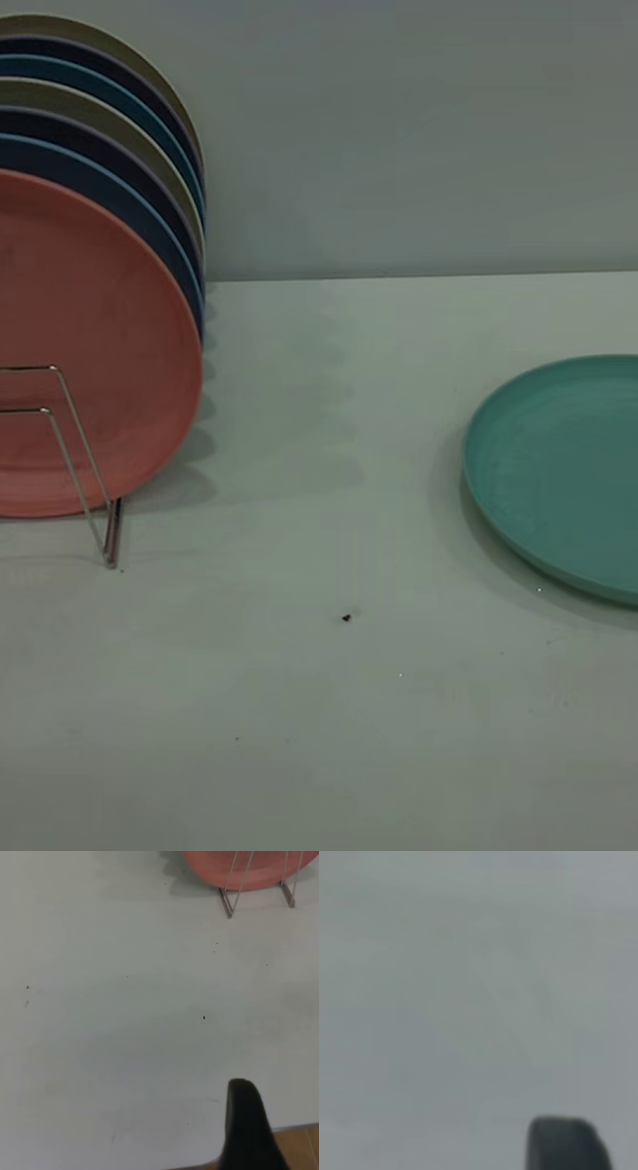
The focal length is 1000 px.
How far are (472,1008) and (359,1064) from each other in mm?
63

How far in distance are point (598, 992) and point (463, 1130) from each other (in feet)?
0.335

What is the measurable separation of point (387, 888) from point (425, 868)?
0.024 meters

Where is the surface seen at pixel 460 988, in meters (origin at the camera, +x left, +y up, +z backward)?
(0.009, 0.010, -0.494)

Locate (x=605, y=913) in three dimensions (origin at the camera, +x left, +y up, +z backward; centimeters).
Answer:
(-6.5, 5.1, -52.9)

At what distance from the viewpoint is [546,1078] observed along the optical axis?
48.0 centimetres

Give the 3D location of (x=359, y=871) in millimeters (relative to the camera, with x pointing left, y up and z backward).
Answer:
(61, 72, -516)

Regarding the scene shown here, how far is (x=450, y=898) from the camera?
0.518m

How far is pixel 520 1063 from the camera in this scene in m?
0.481

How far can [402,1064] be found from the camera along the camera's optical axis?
470 millimetres

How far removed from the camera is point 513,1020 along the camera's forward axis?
49.1 cm

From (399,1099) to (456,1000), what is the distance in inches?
2.36

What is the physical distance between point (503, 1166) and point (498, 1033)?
6.5cm

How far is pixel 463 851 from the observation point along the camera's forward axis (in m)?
0.533

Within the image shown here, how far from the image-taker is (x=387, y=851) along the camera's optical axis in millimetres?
525

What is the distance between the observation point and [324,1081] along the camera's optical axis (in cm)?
45.9

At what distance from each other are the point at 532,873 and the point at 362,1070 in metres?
0.146

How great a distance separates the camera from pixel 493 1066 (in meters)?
0.478
